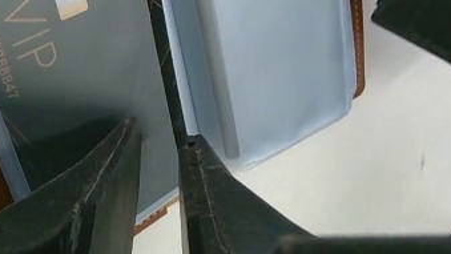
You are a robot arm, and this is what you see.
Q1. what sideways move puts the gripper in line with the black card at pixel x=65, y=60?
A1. Looks like 2.2 centimetres left.

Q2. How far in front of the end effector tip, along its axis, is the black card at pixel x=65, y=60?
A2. 0.8 centimetres from the fingertips.

